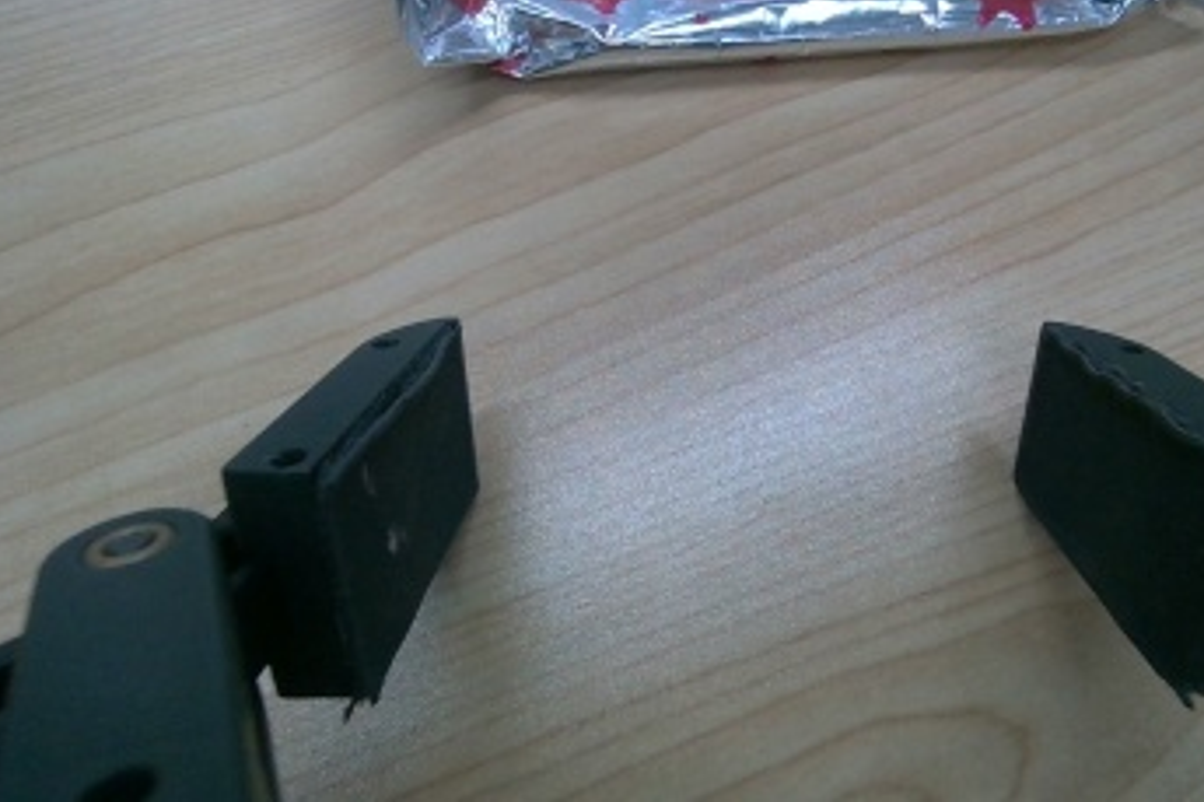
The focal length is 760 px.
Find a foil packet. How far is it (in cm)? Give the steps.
Pixel: (537, 19)
Edge pixels: (404, 19), (1121, 19)
Size in the image = 1121 − 404 = 717 px
True size ≈ 12.3 cm
Depth = focal length × true size / size in the image = 760 × 12.3 / 717 = 13.0 cm
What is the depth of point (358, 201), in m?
0.12
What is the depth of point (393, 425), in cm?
7.2
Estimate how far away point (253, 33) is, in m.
0.14
